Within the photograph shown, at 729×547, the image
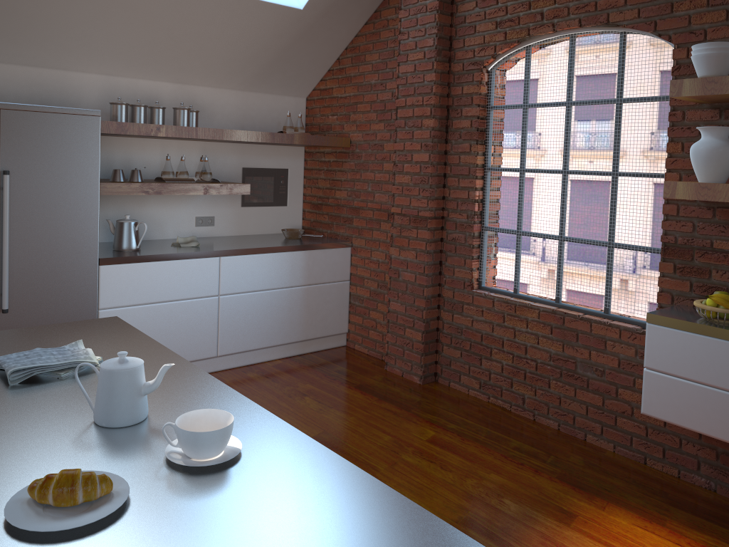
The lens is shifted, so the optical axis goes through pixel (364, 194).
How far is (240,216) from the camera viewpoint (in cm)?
525

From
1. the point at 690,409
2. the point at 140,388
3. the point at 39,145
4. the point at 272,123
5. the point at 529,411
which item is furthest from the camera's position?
the point at 272,123

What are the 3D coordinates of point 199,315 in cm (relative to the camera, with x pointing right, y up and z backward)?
(-113, -83, -429)

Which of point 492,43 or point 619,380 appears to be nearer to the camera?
point 619,380

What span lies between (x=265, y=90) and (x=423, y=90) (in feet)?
5.29

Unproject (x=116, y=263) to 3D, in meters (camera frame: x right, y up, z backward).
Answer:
(-1.55, -0.43, -3.91)

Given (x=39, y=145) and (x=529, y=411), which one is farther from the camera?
(x=529, y=411)

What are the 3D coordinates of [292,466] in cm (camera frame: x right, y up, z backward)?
(-14, -54, -124)

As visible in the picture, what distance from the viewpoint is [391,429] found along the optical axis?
141 inches

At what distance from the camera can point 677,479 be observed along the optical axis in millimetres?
3107

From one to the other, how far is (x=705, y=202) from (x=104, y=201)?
3.84 metres

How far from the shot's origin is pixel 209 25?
4.40 meters

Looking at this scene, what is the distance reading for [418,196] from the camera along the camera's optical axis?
4351mm

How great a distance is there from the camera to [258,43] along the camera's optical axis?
4747 mm

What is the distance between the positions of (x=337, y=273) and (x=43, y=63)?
2601 millimetres

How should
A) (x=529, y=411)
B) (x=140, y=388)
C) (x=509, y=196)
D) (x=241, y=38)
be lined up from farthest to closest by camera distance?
(x=509, y=196), (x=241, y=38), (x=529, y=411), (x=140, y=388)

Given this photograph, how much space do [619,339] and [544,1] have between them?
6.50 feet

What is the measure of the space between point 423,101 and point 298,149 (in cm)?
165

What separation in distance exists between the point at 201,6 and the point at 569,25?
2382 mm

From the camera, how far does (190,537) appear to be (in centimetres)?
100

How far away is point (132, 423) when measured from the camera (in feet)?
4.60

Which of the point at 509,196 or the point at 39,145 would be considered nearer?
the point at 39,145

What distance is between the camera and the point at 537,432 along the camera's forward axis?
11.8 feet
